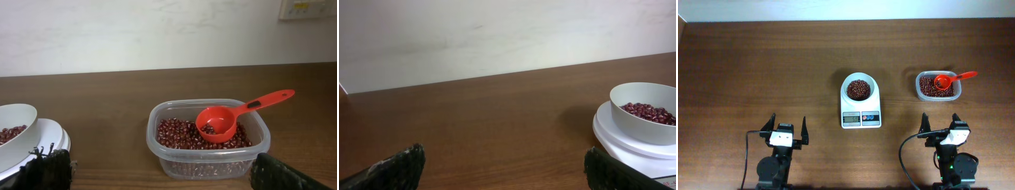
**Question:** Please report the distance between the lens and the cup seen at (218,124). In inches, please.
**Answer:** 11.9 inches

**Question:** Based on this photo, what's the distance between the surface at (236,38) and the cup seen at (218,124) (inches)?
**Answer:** 14.4 inches

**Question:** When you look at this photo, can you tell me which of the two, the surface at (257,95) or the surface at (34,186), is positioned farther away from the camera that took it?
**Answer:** the surface at (257,95)

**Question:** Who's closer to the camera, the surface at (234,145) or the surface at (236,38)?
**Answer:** the surface at (234,145)

